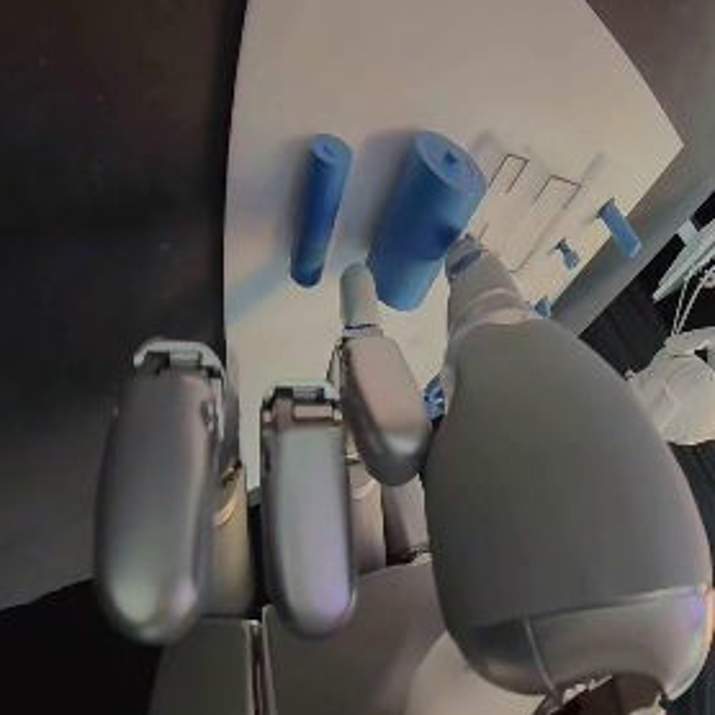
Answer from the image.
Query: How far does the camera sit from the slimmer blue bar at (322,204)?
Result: 114 mm
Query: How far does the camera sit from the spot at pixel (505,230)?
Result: 179 mm
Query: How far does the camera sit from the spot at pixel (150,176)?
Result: 99 mm
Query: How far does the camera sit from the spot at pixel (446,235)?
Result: 128 mm
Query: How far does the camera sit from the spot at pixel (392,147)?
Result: 127 mm
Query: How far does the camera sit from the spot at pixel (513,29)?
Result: 101 mm
